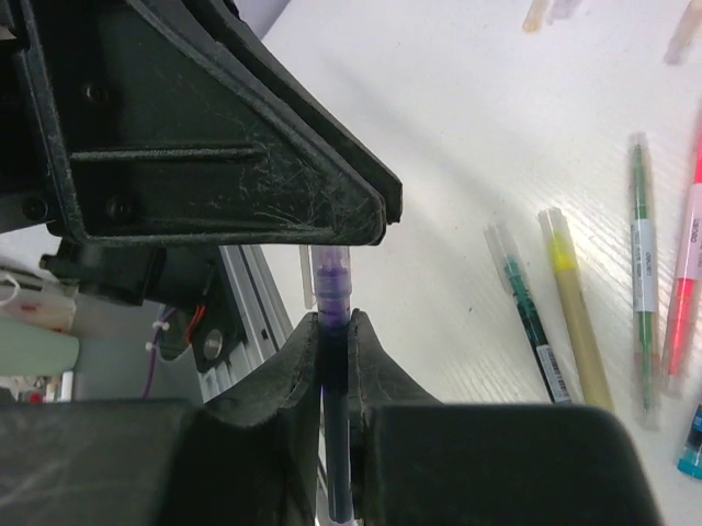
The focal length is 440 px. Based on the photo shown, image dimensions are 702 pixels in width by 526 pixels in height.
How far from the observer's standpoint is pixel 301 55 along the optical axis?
506mm

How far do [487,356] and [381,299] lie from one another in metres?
0.09

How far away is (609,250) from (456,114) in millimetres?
156

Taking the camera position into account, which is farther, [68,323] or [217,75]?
[68,323]

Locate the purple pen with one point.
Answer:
[333, 367]

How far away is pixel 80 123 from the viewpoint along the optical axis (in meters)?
0.11

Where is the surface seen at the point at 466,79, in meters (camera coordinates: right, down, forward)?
(0.088, -0.144, 0.332)

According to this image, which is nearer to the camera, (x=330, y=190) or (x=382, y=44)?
(x=330, y=190)

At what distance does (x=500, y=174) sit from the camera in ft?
0.94

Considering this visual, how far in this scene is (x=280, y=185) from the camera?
0.377 ft

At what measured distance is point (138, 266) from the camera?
390 mm

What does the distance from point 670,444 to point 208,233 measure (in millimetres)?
215

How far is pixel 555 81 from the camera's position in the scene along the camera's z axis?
0.925 feet

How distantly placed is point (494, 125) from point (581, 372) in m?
0.17

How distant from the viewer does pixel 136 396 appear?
20.22 inches

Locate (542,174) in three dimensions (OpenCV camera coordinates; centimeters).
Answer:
(11.8, -5.7, 26.9)

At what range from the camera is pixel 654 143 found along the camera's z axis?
232 millimetres

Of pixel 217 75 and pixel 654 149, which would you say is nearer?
pixel 217 75
